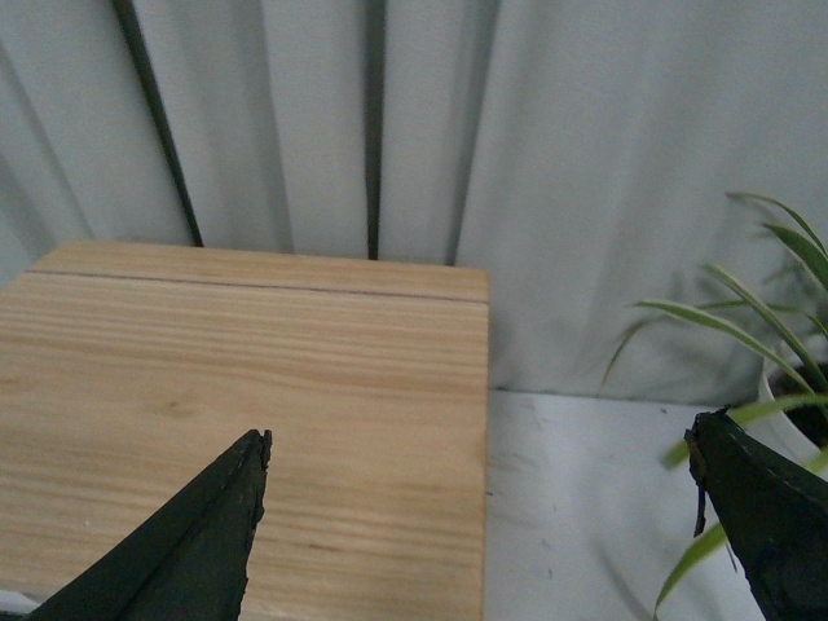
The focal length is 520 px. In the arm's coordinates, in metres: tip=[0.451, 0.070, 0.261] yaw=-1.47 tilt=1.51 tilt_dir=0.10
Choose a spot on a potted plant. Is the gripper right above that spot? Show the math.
Potted plant: pixel (797, 374)
Spot straight below the gripper: below the picture
Gap right in the picture ~ 0.291 m
Gap up in the picture ~ 0.239 m
Picture right, in the arm's axes = (cos(yaw), sin(yaw)) = (cos(-1.47), sin(-1.47)) = (0.101, -0.995)
Picture up, in the arm's axes = (-sin(yaw), cos(yaw)) = (0.995, 0.101)
Move = gap right * picture right + gap up * picture up = 0.291 * (0.101, -0.995) + 0.239 * (0.995, 0.101) = (0.267, -0.265) m
New position = tip + move = (0.451, 0.070) + (0.267, -0.265) = (0.718, -0.195) m
Distance to move = sqrt(0.267**2 + (-0.265)**2) = 0.376 m
Lined up (within 0.02 m)? 0.376 >= 0.02, so no
